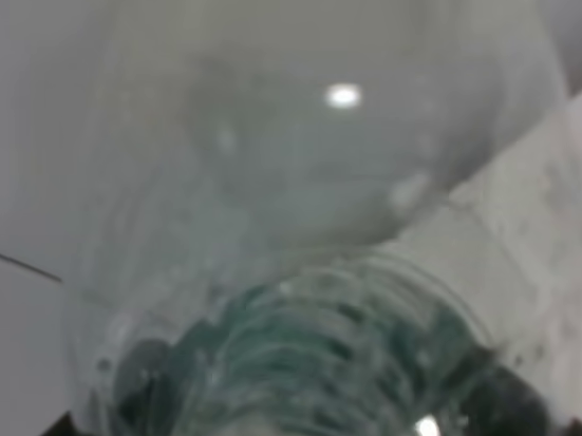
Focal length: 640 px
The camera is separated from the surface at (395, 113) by 27.1 centimeters.
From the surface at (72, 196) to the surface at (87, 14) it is 7.4 centimeters.
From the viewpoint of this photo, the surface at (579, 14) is 26.2 centimeters away.
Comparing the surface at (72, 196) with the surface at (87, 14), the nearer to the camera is the surface at (87, 14).
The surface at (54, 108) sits 23.1 centimeters from the camera.
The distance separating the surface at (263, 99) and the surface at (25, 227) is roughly 10.9 centimeters.
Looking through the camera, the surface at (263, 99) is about 25.9 centimeters away.
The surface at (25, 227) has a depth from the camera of 26.1 centimeters.
